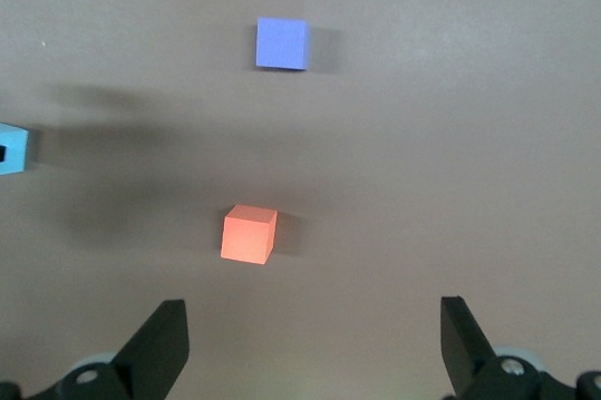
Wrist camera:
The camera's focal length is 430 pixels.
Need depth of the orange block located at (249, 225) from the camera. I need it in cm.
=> Depth: 58.8 centimeters.
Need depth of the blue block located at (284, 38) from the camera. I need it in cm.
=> Depth: 54.3 centimeters.
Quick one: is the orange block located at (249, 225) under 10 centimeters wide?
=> Yes.
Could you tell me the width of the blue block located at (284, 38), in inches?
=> I'd put it at 2.6 inches.
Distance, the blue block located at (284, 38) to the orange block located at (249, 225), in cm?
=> It comes to 25.4 centimeters.
